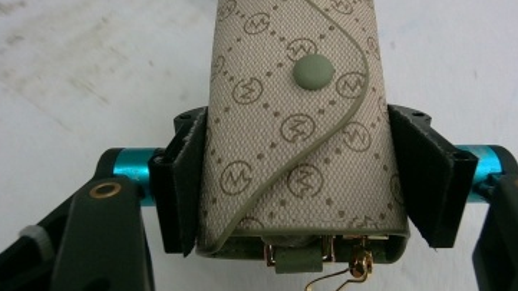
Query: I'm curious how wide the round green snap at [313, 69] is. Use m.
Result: 0.011
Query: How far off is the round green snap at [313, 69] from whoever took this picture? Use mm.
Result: 87
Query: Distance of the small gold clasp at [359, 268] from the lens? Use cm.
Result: 8.4
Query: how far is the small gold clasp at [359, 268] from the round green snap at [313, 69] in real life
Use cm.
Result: 5.6
